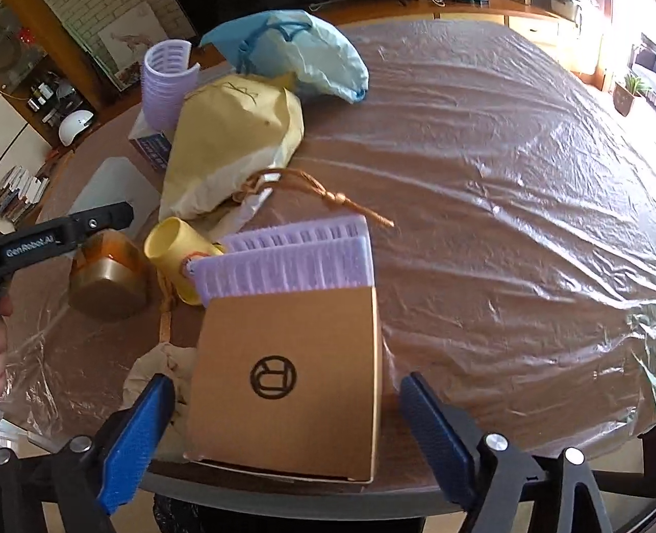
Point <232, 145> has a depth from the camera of 168 mm.
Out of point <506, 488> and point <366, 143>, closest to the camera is point <506, 488>.
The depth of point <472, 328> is 127 mm.
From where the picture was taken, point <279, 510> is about 101 mm away.
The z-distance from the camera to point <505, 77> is 218 mm.
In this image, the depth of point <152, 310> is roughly 169 mm.
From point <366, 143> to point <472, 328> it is 135 mm.
